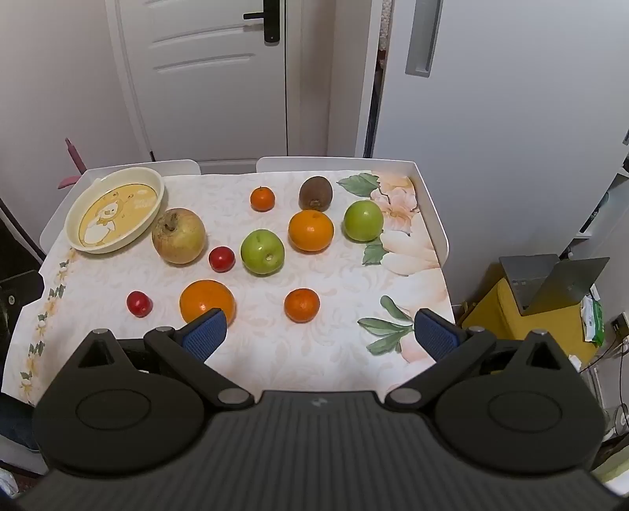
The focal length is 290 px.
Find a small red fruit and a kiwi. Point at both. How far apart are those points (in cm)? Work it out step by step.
Small red fruit: pixel (221, 258), depth ≈ 34.6 cm
Kiwi: pixel (315, 194), depth ≈ 41.7 cm
Offset across the image ≈ 14.5 cm
Depth offset = 41.7 - 34.6 = 7.1 cm
Distance = √(offset across the image² + depth offset²) = √(14.5² + 7.1²) = 16.1 cm
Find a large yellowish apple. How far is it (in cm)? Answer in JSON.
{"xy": [177, 235], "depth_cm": 32.5}
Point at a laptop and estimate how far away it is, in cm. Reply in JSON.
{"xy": [545, 282], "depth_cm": 55.4}
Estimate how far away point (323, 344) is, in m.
0.30
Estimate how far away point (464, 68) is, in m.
0.40
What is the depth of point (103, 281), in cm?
33.2
